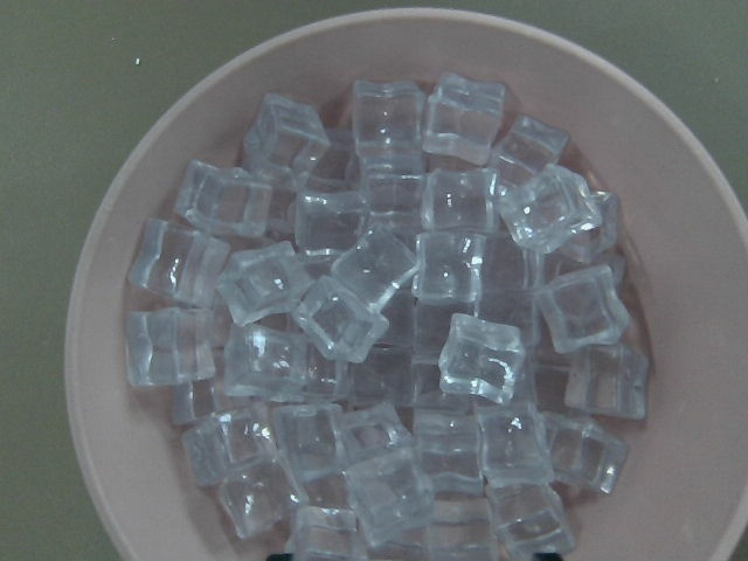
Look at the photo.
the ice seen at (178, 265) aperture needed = 1.0 in
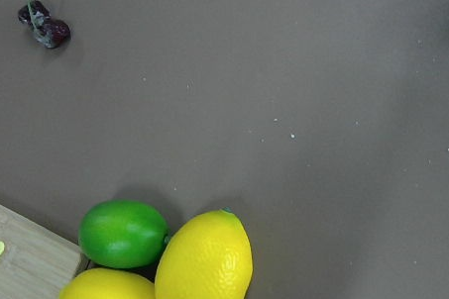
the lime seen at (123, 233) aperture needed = 2.5 in
